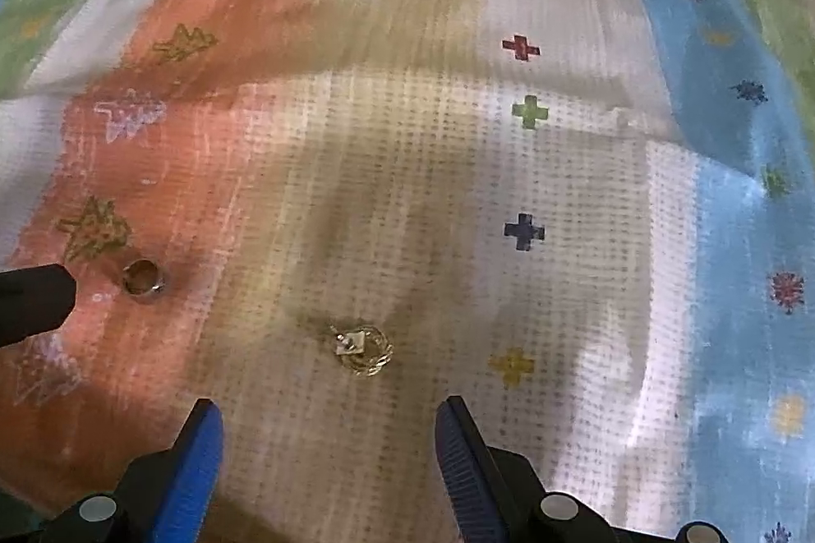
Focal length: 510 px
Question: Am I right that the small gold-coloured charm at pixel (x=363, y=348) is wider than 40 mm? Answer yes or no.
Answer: No.

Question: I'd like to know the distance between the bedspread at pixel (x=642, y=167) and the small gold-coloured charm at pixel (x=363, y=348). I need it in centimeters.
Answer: 14.0 cm.

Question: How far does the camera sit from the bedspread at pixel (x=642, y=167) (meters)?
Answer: 0.181 m.

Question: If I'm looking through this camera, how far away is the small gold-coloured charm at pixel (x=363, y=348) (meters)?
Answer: 0.184 m.

